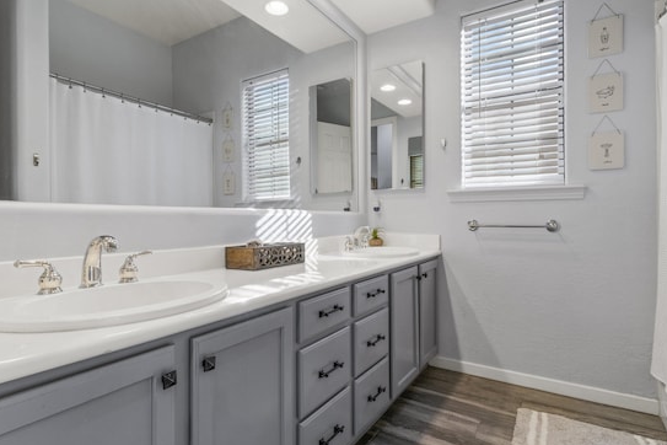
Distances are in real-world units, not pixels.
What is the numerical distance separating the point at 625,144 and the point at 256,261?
1.94m

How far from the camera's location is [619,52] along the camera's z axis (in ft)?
6.40

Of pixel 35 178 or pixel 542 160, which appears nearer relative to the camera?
pixel 35 178

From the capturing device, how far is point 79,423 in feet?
2.15

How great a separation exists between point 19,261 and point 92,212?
25 centimetres

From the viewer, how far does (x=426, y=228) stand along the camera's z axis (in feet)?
8.33

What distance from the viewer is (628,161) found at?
194cm

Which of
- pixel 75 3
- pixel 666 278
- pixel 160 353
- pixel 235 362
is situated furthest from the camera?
pixel 666 278

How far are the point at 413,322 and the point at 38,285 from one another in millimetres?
1695

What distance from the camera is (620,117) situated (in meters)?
1.95

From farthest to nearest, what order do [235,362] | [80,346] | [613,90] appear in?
[613,90] → [235,362] → [80,346]

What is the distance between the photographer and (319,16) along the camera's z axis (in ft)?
7.63

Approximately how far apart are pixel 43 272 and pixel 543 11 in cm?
268

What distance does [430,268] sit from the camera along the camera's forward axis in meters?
2.34

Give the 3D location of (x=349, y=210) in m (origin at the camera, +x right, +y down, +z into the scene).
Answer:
(0.11, -0.08, 2.63)

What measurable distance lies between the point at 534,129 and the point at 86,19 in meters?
2.21

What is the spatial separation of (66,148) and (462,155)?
2.08 meters

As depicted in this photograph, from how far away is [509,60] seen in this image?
227cm

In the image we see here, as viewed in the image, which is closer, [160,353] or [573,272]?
[160,353]

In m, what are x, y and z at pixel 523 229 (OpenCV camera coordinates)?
(1.11, 0.04, 2.21)

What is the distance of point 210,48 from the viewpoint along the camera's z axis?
1.56m

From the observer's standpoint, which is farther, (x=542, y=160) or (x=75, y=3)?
(x=542, y=160)

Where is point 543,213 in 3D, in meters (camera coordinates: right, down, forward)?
(1.20, -0.05, 2.16)
